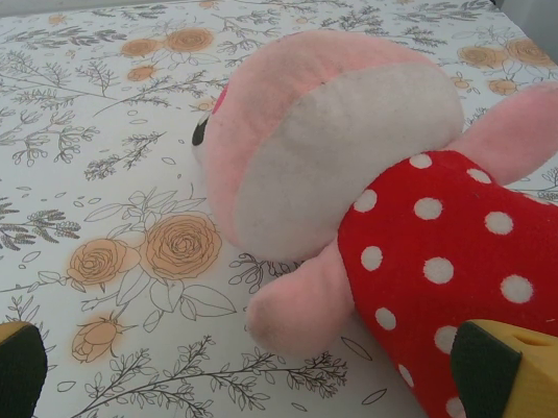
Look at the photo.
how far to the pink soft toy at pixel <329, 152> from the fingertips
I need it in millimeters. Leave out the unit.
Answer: 75
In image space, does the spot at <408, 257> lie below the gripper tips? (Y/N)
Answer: N.
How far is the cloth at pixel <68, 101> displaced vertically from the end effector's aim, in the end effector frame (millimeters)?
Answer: up 2
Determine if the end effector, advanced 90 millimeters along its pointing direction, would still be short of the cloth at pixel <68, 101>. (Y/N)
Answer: Y.
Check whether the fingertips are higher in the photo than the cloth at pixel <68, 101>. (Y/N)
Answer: N.
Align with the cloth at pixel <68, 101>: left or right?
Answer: left
